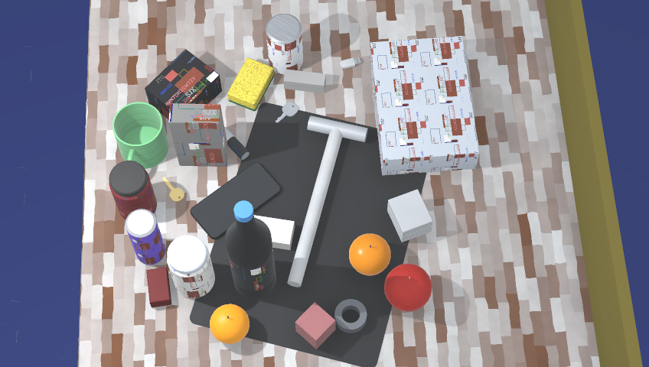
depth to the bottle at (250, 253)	2.0m.
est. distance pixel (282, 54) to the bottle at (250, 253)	0.5m.
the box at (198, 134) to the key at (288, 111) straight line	0.2m.
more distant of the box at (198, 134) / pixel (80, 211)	Pixel (80, 211).
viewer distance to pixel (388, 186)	2.3m.
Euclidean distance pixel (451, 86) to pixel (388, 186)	0.2m.
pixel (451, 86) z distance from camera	2.3m.
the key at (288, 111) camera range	2.4m.
